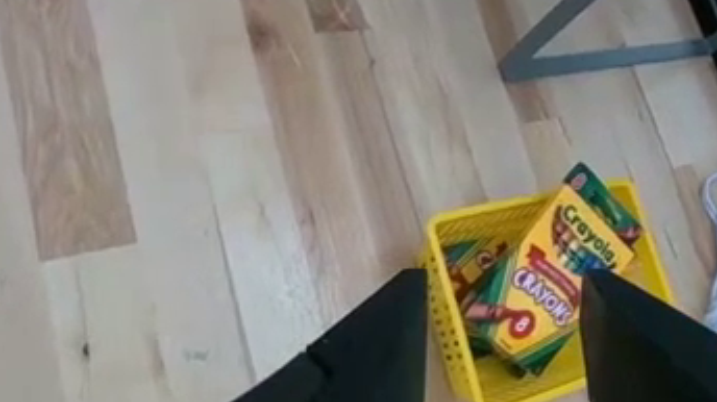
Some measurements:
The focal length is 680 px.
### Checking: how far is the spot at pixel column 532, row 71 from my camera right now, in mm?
The camera is 495 mm from the spot at pixel column 532, row 71.

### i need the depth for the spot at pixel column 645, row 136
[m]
About 0.515 m.

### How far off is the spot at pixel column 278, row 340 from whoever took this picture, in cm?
The depth is 38.8 cm.

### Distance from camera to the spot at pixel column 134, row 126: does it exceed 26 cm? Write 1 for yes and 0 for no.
1

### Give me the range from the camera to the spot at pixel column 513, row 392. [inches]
It's roughly 15.0 in from the lens.

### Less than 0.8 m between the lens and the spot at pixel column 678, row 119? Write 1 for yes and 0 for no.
1

